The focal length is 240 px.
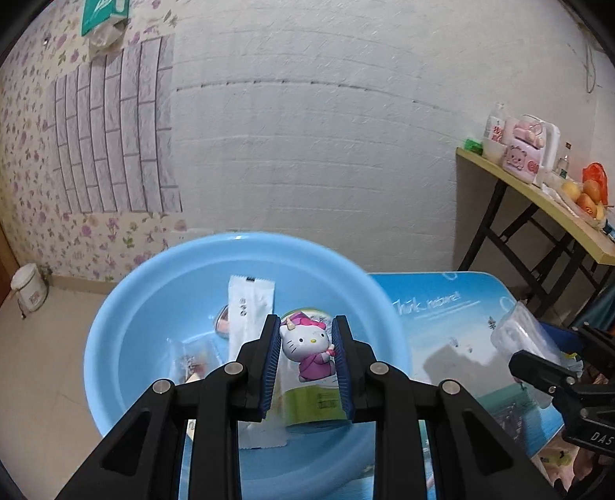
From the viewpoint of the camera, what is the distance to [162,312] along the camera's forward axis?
0.704 ft

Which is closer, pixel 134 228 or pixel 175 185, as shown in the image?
pixel 175 185

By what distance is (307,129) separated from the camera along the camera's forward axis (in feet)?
2.028

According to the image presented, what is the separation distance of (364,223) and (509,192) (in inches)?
22.77

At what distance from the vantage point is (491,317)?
0.307m

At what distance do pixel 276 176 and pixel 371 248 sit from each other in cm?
43.1

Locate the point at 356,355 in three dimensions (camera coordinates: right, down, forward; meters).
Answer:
(0.019, 0.040, 0.085)

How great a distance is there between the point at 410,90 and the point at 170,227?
905 millimetres

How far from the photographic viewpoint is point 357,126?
618 millimetres

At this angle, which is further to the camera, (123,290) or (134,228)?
(134,228)

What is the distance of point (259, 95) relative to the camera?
54.9 centimetres

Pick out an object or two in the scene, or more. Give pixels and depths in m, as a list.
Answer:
- blue basin (123, 308): 0.170 m
- white sachet (250, 304): 0.250 m
- cat figurine (307, 347): 0.106 m

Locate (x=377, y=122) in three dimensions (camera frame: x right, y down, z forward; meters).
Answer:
(0.203, -0.372, 0.611)

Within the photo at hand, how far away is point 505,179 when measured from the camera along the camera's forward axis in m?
0.458

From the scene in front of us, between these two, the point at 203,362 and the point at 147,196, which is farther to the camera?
the point at 147,196

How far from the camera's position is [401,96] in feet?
1.841

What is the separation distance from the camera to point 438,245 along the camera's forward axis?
88.6 cm

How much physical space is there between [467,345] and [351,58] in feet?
2.294
